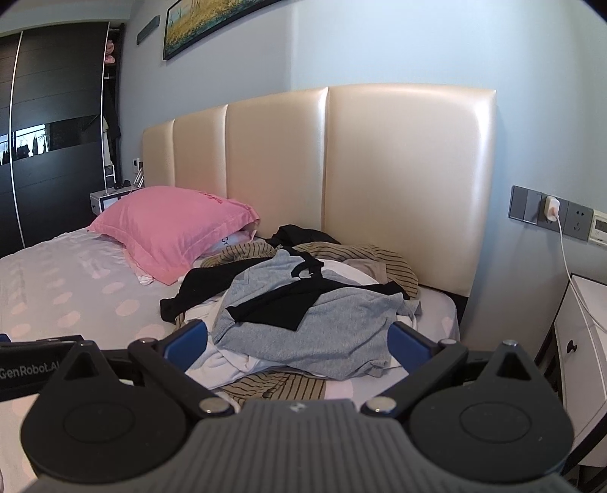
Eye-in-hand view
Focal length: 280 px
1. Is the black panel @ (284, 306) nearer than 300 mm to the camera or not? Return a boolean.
False
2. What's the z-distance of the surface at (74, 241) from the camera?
Approximately 39.6 in.
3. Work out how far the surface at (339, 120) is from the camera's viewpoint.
I'd estimate 27.5 in.
